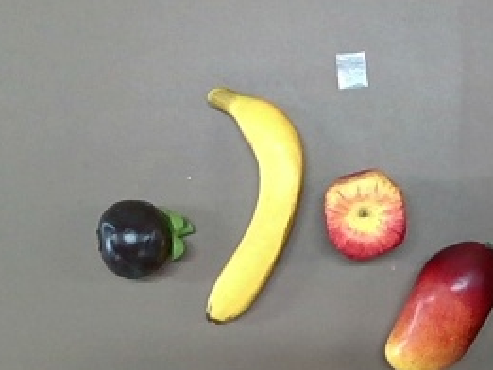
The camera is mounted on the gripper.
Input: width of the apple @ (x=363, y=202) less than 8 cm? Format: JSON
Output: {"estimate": true}
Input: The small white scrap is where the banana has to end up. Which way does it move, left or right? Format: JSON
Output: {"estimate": "right"}
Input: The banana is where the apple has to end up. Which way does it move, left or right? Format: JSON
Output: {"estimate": "left"}
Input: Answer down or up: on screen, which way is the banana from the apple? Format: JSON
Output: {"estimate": "up"}
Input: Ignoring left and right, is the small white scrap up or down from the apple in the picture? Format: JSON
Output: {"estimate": "up"}
